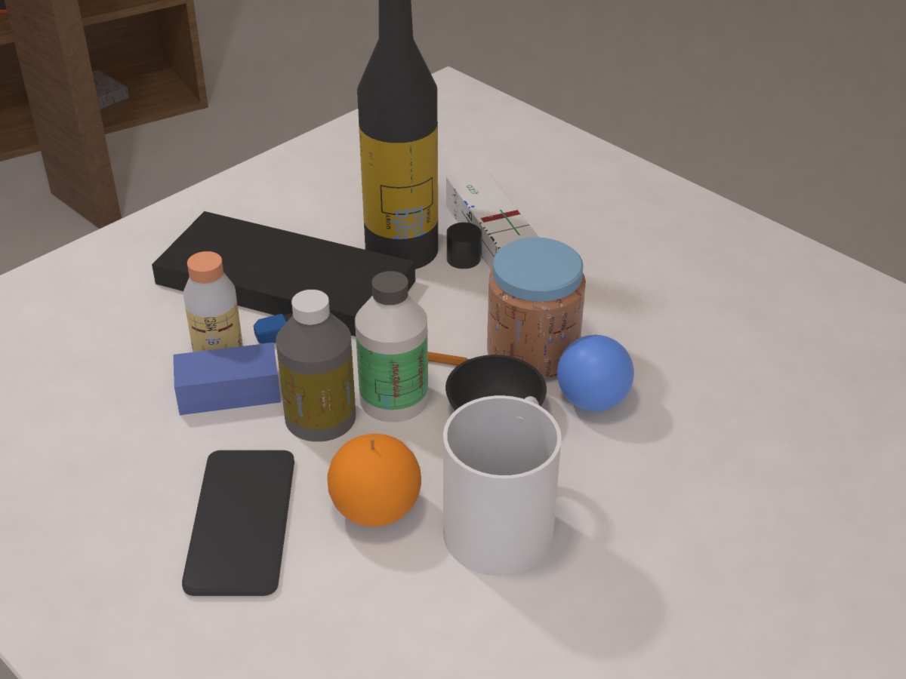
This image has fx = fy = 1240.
depth to the bottle at pixel <392, 351>: 40.8 in.
depth to the jar at pixel <535, 302>: 42.3 in.
depth to the point at <194, 413>: 43.2 in.
depth to the point at <508, 351>: 43.9 in.
depth to the point at <288, 336>: 40.1 in.
depth to the point at <633, 213>: 52.9 in.
straight-line distance the point at <508, 351> to the jar at pixel <535, 302>: 2.5 in.
distance camera to the point at <373, 179>: 47.3 in.
